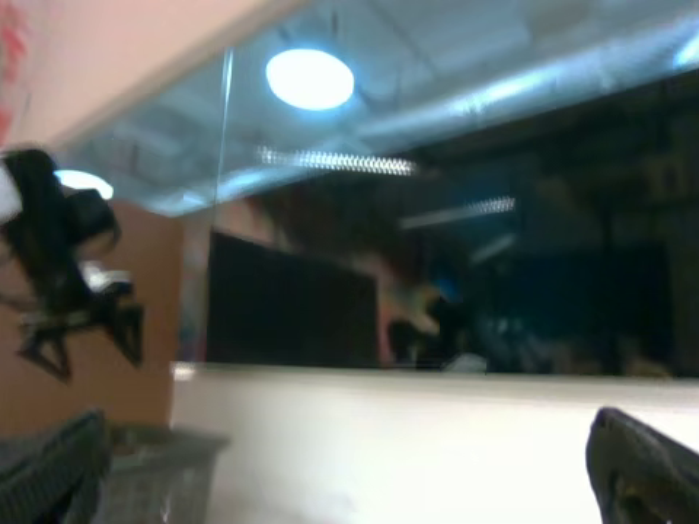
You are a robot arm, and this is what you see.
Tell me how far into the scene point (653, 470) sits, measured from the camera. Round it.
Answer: Point (653, 470) sits about 7 cm away.
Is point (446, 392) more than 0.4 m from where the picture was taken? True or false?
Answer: True.
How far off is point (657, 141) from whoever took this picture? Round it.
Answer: Approximately 68 cm.
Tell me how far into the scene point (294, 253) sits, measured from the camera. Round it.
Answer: Its depth is about 108 cm.
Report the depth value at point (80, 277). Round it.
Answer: Roughly 54 cm.
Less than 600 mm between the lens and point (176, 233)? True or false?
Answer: False.
